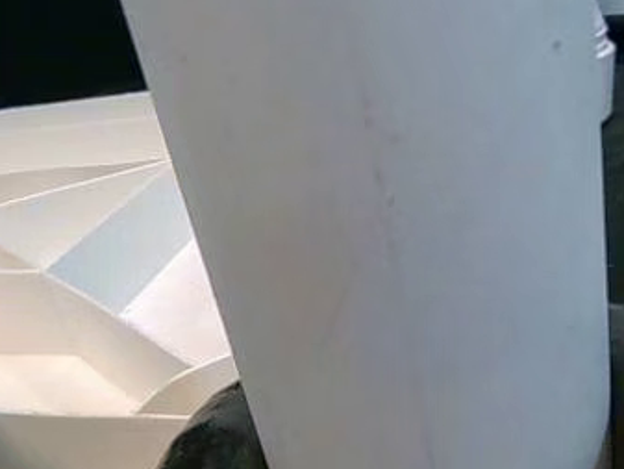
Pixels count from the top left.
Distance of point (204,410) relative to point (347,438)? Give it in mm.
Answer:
22 millimeters
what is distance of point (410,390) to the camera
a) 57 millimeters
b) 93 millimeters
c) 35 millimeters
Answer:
a
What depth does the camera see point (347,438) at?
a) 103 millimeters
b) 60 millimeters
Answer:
b
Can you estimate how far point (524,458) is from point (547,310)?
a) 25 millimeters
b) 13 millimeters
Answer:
b
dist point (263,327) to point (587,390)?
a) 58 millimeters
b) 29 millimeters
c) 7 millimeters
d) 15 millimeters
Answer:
b
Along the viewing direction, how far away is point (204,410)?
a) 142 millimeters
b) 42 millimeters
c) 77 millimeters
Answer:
c
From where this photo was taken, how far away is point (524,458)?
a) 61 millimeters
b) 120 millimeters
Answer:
a
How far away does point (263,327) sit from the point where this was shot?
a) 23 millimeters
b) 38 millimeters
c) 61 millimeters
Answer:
c
